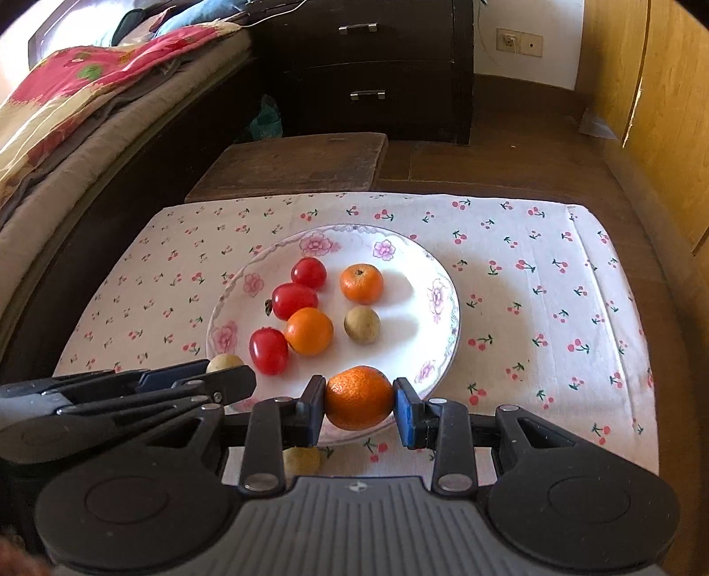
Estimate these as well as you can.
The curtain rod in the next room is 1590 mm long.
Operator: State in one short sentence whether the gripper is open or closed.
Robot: The gripper is closed around a round orange fruit.
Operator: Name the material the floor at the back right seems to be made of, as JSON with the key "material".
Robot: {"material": "wood"}
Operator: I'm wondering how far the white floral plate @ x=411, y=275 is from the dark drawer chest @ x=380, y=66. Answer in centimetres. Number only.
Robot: 71.7
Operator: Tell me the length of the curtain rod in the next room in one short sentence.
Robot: The curtain rod in the next room is 1590 mm long.
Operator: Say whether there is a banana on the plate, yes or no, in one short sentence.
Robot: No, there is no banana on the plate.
